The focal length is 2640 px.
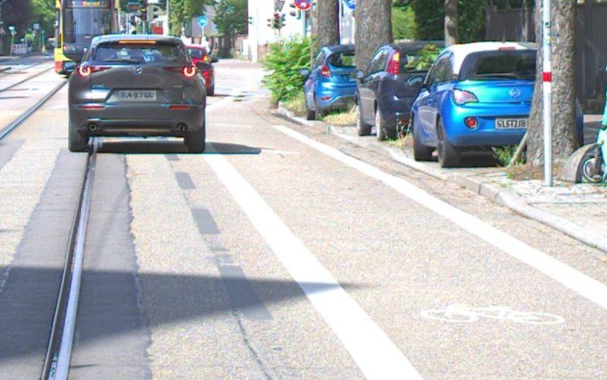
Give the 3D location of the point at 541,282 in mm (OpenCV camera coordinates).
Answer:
(1531, 589, 17165)

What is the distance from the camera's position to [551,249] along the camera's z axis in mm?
19852

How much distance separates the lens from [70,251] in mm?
18475

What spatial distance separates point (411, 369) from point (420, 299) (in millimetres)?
3474

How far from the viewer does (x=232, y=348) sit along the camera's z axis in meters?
13.0

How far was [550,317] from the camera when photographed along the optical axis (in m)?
15.0

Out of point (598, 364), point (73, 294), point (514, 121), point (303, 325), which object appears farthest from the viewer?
point (514, 121)

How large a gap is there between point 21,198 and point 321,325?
35.1ft

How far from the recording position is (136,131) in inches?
1332

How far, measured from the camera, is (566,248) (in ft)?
66.0

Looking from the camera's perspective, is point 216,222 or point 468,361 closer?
point 468,361

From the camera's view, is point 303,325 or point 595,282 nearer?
point 303,325

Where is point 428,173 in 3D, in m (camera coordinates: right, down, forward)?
(1.43, -0.19, 30.31)

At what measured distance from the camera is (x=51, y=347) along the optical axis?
12950 millimetres

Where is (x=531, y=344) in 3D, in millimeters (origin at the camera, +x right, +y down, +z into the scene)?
(1180, 795, 13818)

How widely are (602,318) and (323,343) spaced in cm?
242

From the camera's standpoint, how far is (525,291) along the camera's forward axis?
16.6m

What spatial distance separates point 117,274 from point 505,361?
4.50 meters

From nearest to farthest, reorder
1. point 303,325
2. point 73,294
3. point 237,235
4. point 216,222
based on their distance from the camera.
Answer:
point 303,325
point 73,294
point 237,235
point 216,222

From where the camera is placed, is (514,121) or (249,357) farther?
(514,121)

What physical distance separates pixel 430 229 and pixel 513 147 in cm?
1012

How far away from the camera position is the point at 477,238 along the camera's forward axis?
20.6 meters

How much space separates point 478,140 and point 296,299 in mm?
15693
